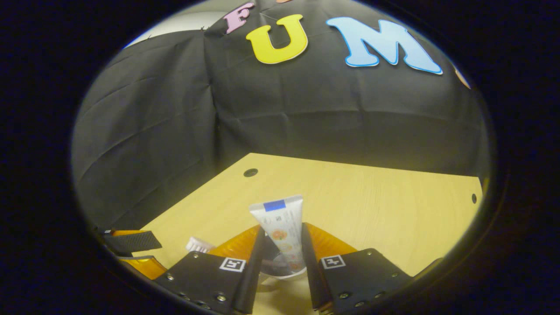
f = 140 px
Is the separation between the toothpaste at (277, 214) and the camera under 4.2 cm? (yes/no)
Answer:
No
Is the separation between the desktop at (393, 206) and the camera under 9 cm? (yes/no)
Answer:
No
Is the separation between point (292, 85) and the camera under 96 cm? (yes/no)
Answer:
Yes
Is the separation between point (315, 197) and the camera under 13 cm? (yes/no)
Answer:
No
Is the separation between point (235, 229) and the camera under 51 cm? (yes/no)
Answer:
Yes
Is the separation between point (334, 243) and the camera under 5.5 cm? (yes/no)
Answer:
No
